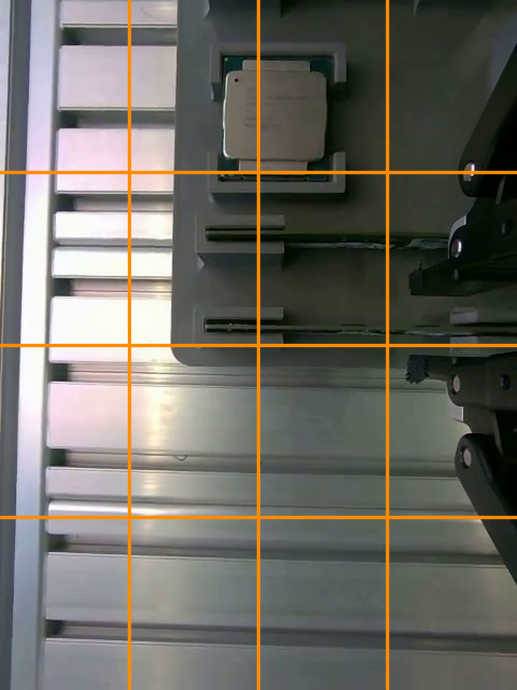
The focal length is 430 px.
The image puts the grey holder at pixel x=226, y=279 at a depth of 18.9 cm.
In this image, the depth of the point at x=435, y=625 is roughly 19.2 cm.
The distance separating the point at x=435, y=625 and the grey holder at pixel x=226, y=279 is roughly 18.4 cm.
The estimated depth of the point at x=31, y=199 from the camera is 20.0 cm.
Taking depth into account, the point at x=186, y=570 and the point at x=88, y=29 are 26.1 cm apart.
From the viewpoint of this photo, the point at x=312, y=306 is 18.8 cm away.
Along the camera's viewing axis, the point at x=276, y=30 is 19.0 cm out.
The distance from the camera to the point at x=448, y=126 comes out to 18.8 cm.
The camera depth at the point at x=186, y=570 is 19.5 cm.
